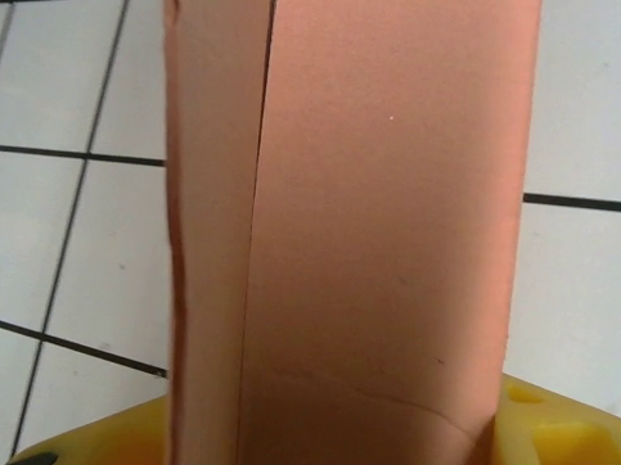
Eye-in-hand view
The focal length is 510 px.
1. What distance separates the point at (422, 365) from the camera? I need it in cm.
7.0cm
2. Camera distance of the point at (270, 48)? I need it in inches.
2.7in
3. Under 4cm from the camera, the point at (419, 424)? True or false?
false
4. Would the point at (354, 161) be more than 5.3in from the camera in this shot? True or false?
false
